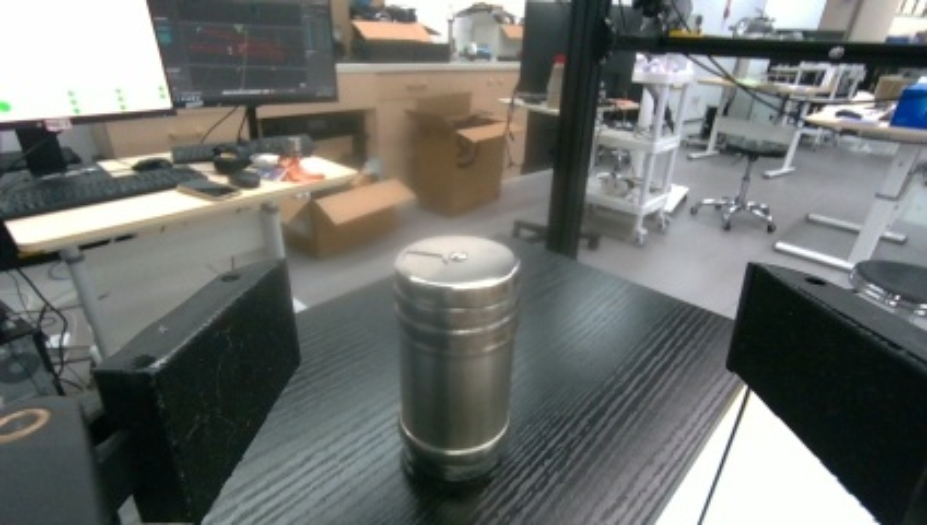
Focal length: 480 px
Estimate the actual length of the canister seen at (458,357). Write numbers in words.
Nine centimetres.
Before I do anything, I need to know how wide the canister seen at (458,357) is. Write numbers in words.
Four centimetres.
